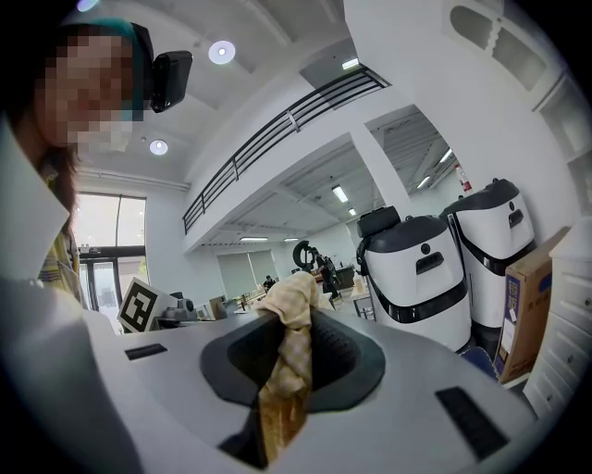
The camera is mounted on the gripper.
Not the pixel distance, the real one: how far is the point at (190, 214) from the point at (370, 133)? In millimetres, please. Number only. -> 4636
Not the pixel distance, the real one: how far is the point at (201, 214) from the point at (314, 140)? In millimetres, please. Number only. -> 3262
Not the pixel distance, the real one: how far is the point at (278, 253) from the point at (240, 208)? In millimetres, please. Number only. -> 3364
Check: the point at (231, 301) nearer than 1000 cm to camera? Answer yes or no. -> yes
